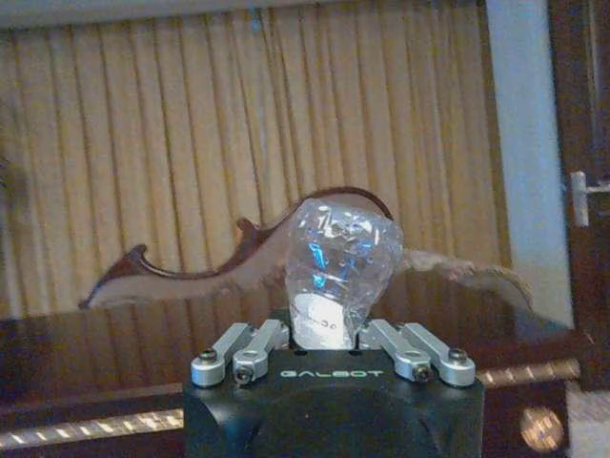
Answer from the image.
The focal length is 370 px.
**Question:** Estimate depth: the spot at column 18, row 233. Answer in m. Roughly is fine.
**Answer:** 2.41

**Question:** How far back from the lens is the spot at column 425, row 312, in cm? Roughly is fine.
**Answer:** 53

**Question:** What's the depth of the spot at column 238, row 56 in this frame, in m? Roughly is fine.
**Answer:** 2.45

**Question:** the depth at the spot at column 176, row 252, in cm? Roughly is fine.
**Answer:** 247

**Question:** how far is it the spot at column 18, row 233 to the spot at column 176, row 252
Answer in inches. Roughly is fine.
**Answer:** 40

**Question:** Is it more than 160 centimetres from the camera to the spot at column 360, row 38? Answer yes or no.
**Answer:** Yes

